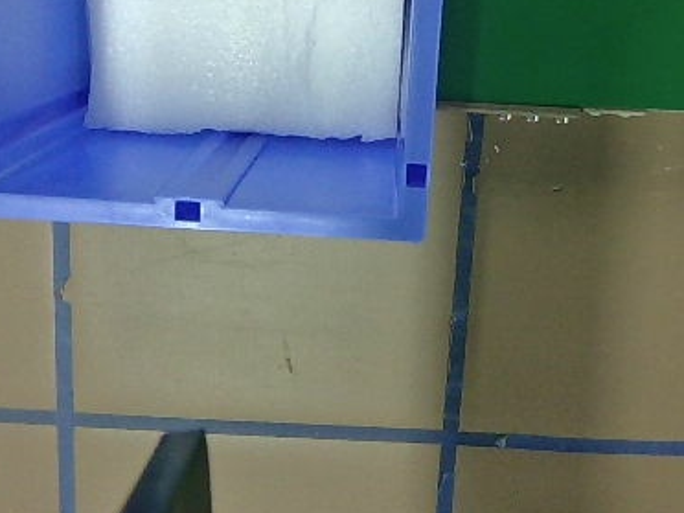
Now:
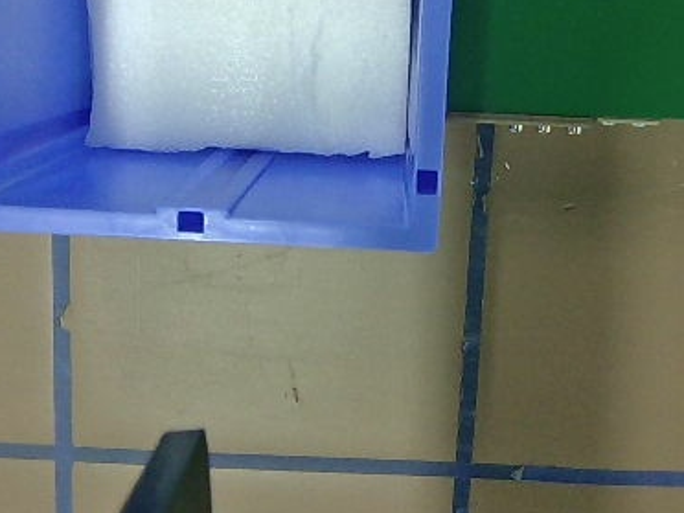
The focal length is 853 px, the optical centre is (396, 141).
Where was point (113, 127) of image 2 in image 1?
[111, 110]
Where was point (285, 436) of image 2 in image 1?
[279, 405]
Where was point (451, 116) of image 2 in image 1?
[441, 106]
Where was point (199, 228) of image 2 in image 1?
[196, 217]
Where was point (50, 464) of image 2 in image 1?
[52, 428]
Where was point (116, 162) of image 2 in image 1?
[115, 145]
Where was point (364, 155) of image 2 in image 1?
[357, 139]
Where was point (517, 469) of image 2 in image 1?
[502, 437]
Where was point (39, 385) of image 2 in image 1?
[41, 354]
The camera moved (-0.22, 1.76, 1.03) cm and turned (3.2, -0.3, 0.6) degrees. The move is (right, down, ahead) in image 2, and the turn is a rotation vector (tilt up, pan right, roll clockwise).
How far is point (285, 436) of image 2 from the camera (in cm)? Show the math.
In image 1: (279, 405)
Lens distortion: small
Corrected for the turn = (279, 405) rotated by (-3.2, 0.3, -0.6) degrees = (284, 459)
Parallax in y = 459 - 436 = 23 px
Pixels from centre = 459 - 141 = 318 px
Depth = (focal length * move down - pixels from centre * move ahead) / parallax = (853 * 1.76 - 318 * 1.03) / 23 = (1501.28 - 327.54) / 23 = 1173.74 / 23 = 51.0 cm
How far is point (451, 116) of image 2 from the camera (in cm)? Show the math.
In image 1: (441, 106)
Lens distortion: small
Corrected for the turn = (441, 106) rotated by (-3.2, 0.3, -0.6) degrees = (445, 153)
Parallax in y = 153 - 116 = 37 px
Pixels from centre = 153 - 141 = 12 px
Depth = (focal length * move down - pixels from centre * move ahead) / parallax = (853 * 1.76 - 12 * 1.03) / 37 = (1501.28 - 12.36) / 37 = 1488.92 / 37 = 40.2 cm
